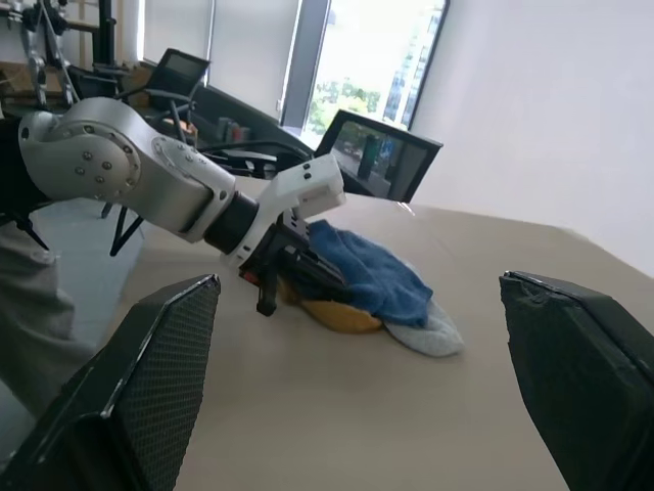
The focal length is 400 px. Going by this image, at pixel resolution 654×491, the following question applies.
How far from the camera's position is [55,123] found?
0.25 m

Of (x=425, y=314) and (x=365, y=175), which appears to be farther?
(x=365, y=175)

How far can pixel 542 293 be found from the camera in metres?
0.08

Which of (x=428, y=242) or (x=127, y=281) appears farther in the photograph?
(x=428, y=242)

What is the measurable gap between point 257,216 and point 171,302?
0.22 metres

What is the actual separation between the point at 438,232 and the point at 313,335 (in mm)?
369

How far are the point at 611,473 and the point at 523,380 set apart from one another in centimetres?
2.7

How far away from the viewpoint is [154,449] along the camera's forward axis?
6.5 centimetres

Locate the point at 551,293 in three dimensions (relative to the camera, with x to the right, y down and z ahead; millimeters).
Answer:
(46, 10, 80)

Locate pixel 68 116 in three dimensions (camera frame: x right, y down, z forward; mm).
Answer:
(-155, -79, 244)

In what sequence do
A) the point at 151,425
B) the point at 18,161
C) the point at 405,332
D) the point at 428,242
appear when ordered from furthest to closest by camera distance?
the point at 428,242
the point at 405,332
the point at 18,161
the point at 151,425

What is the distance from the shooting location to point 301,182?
28.8cm

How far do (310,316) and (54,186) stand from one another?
0.22m

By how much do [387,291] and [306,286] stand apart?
0.250ft

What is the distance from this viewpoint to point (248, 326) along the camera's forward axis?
33.4 cm

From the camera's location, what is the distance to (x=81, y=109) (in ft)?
0.81

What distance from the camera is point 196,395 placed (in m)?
0.08

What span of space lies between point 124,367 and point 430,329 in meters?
0.33

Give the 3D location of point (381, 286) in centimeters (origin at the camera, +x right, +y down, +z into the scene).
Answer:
(5.4, 3.8, 36.6)

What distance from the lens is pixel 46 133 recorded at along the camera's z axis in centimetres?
24.0

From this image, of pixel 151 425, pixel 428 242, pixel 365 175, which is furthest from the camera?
pixel 365 175

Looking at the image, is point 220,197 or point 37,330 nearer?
point 220,197

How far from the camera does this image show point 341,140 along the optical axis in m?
1.14
